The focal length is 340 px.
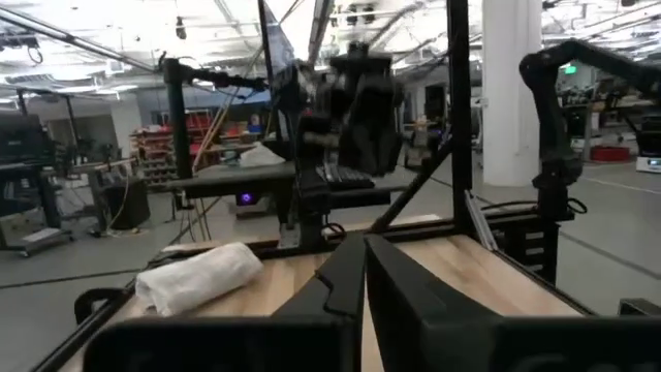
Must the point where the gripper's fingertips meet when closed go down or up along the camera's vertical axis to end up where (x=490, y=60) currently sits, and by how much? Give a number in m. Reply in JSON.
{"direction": "up", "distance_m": 1.432}

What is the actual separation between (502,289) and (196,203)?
1.058m

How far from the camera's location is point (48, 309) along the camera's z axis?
2408 mm

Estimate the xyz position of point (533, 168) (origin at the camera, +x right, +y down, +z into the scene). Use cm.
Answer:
(225.3, -22.8, 374.4)

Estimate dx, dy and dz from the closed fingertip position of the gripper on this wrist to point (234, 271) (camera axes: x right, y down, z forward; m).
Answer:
(-0.202, 0.140, 0.539)

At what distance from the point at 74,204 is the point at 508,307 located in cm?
520.5

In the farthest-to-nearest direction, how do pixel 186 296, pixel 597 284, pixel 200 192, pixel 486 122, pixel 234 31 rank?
pixel 234 31 → pixel 486 122 → pixel 597 284 → pixel 200 192 → pixel 186 296

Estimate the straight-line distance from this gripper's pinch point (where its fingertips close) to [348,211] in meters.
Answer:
1.036

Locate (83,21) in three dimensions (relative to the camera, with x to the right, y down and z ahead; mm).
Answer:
(-3247, -2178, 4289)

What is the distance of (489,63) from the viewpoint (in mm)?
3661

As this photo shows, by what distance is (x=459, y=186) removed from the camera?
791 mm

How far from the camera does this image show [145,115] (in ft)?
15.645

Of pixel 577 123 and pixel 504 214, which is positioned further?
pixel 577 123

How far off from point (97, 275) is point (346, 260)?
357.4 cm

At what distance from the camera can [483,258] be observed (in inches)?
26.56

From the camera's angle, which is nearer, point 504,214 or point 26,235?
point 504,214

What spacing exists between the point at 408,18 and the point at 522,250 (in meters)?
4.700

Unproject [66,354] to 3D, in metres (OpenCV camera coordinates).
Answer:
(-0.391, 0.243, 0.485)

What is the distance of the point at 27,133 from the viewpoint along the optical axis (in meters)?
3.794

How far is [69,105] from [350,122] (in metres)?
5.459

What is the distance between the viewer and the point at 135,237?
3754 millimetres

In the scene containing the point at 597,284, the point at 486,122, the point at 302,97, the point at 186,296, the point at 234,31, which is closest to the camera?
the point at 186,296

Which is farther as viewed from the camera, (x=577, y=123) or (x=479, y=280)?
(x=577, y=123)

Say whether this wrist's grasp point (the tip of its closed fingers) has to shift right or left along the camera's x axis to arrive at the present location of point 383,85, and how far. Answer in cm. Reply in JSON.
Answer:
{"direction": "right", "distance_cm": 5.3}

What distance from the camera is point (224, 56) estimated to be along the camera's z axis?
4.682m

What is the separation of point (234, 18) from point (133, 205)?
9.147 feet

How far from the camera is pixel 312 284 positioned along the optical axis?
68 mm
